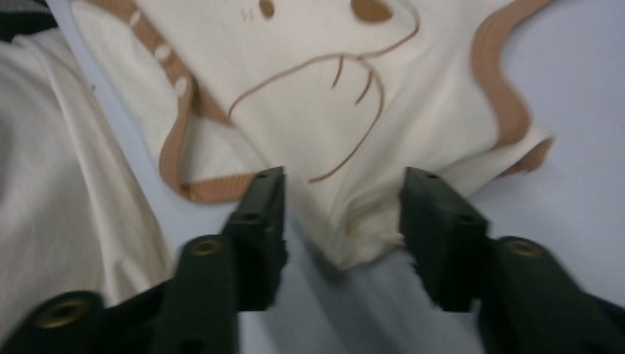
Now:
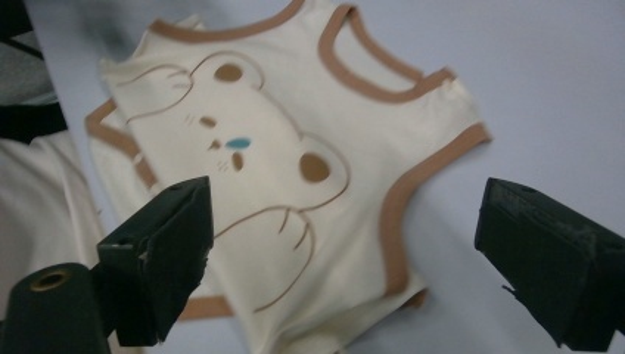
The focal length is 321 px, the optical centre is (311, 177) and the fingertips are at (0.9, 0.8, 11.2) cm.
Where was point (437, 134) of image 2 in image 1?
out of view
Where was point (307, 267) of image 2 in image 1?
[377, 123]
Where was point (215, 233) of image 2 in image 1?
[247, 91]
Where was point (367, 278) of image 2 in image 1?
[468, 125]
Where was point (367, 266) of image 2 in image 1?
[465, 112]
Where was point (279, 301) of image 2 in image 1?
[342, 168]
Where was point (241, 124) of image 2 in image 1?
out of view
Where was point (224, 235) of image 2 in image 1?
[259, 92]
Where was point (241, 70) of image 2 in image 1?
out of view
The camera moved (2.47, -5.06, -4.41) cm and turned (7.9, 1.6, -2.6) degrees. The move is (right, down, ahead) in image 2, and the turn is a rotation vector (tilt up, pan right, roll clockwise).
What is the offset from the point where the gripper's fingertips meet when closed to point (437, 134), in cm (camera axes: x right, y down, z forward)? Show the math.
Same point in image 1: out of view, so can't triangulate
Depth ≈ 22.6 cm
Right of the camera = (x − centre x) × depth / focal length = (437 − 311) × 22.6 / 321 = 8.9 cm
Down from the camera = (y − centre y) × depth / focal length = (134 − 177) × 22.6 / 321 = -3.0 cm
Offset = (right, down, depth) − fingertips = (8.9, -3.0, 22.6) − (0.9, 0.8, 11.2) = (8.0, -3.8, 11.4) cm
Would closing now pinch that exact spot? no
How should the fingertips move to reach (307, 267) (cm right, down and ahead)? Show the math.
Same point in image 1: (377, 123)
Lens distortion: small
With the camera's turn undone = (377, 123) rotated by (-7.9, -1.6, 2.6) degrees = (368, 171)
Shift in y = 171 − 267 = -96 px
Pixels from centre = 171 − 177 = -6 px
Depth = (focal length × move down − pixels from centre × move ahead) / shift = (321 × (-5.06) − (-6) × (-4.41)) / (-96) = (-1624.26 − 26.46) / (-96) = -1650.72 / (-96) = 17.2 cm
Right of the camera = (x − centre x) × depth / focal length = (307 − 311) × 17.2 / 321 = -0.2 cm
Down from the camera = (y − centre y) × depth / focal length = (267 − 177) × 17.2 / 321 = 4.8 cm
Offset = (right, down, depth) − fingertips = (-0.2, 4.8, 17.2) − (0.9, 0.8, 11.2) = (-1.1, 4.0, 6.0) cm
Would closing now pinch that exact spot? no
